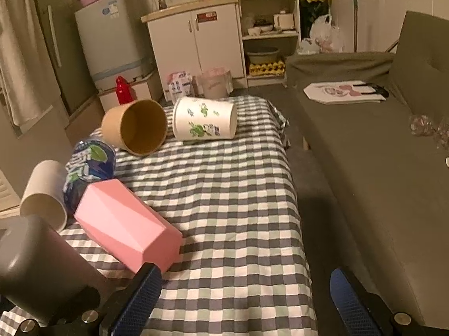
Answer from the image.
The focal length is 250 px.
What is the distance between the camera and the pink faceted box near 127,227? 18.0 cm
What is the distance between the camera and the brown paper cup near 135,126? 36.4 cm
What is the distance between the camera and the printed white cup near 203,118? 32.0 cm
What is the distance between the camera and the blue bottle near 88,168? 23.3 cm
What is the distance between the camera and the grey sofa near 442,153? 59.6 cm
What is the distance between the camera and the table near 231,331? 16.2 cm
